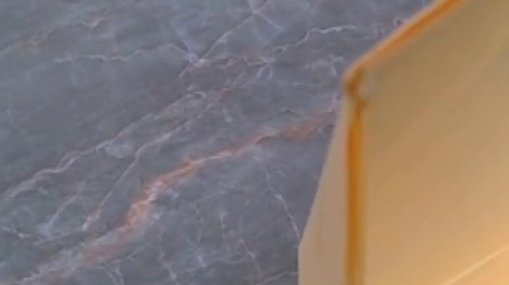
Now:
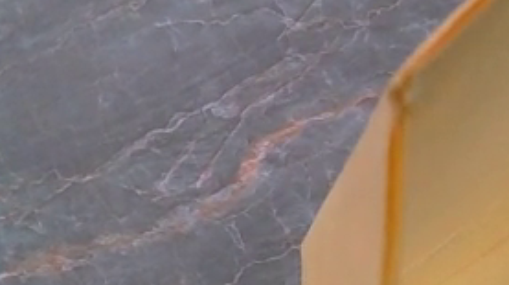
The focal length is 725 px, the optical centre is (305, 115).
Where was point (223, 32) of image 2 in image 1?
[124, 68]
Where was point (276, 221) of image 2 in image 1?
[162, 266]
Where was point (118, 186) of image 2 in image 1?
out of view
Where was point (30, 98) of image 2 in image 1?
out of view
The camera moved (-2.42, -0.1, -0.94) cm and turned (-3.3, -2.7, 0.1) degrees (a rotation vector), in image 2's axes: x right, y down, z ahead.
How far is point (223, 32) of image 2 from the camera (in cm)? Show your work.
Same point in image 1: (124, 68)
Lens distortion: small
Corrected for the turn = (124, 68) rotated by (3.3, 2.7, -0.1) degrees = (159, 27)
Parallax in x = 159 - 223 = -64 px
Pixels from centre = 159 - 305 = -146 px
Depth = (focal length * move right - pixels from centre * move ahead) / parallax = (725 * (-2.42) - (-146) * (-0.94)) / (-64) = (-1754.5 - 137.24) / (-64) = -1891.74 / (-64) = 29.6 cm
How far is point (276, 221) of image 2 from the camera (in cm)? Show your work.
Same point in image 1: (162, 266)
Lens distortion: small
Corrected for the turn = (162, 266) rotated by (3.3, 2.7, -0.1) degrees = (199, 222)
Parallax in x = 199 - 276 = -77 px
Pixels from centre = 199 - 305 = -106 px
Depth = (focal length * move right - pixels from centre * move ahead) / parallax = (725 * (-2.42) - (-106) * (-0.94)) / (-77) = (-1754.5 - 99.64) / (-77) = -1854.14 / (-77) = 24.1 cm
